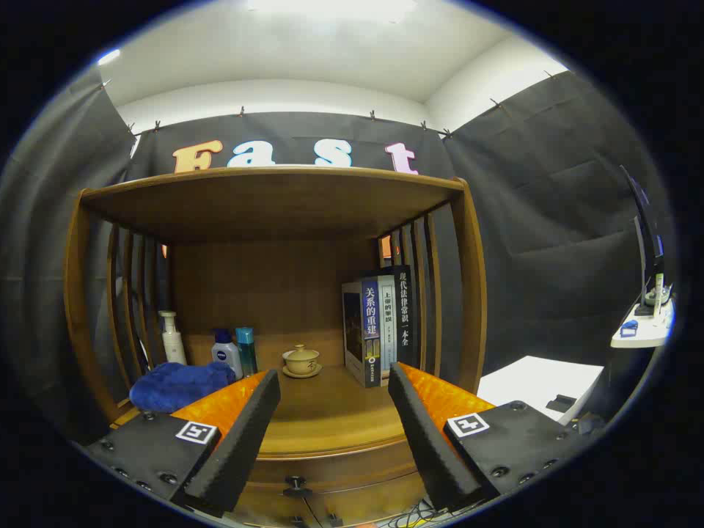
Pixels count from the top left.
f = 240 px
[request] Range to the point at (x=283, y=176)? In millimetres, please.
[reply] About 230 mm
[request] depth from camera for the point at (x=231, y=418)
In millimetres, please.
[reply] About 73 mm
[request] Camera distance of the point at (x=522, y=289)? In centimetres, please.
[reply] About 88.9 cm
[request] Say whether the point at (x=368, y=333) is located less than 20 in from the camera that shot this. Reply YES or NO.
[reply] YES
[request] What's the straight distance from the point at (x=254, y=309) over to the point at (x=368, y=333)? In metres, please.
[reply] About 0.277 m
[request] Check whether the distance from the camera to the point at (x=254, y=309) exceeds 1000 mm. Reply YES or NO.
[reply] NO
